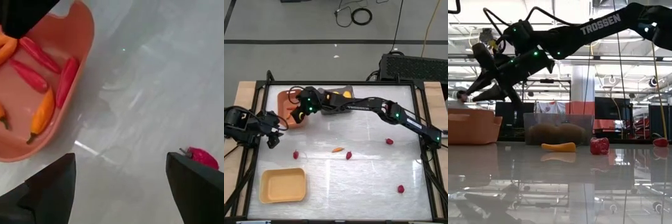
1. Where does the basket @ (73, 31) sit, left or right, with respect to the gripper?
Left.
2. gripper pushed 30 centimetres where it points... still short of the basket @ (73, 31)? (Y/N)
N.
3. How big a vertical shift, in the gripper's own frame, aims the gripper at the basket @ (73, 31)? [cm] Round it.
Up 7 centimetres.
